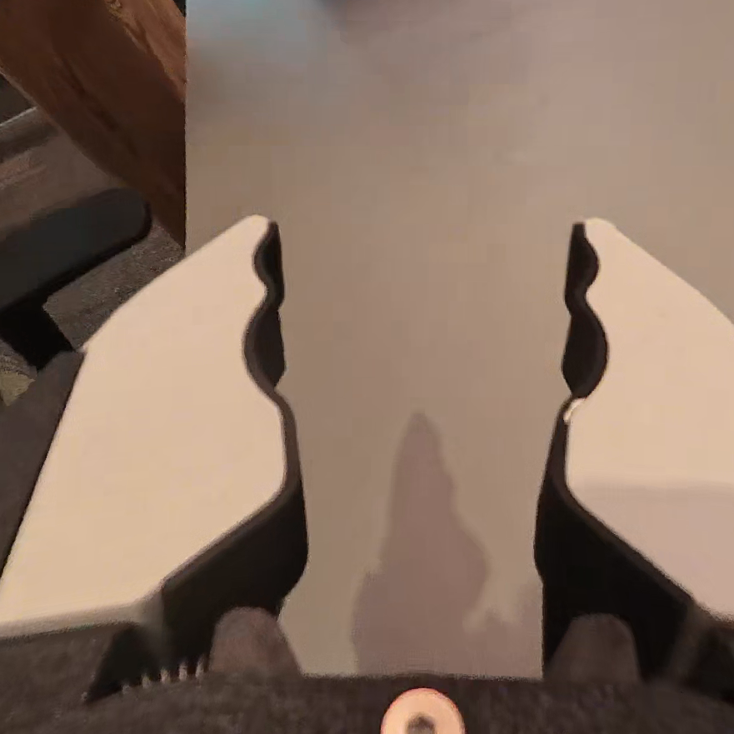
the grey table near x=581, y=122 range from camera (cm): 33.7
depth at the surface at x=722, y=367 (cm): 8.7
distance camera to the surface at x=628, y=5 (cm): 36.5
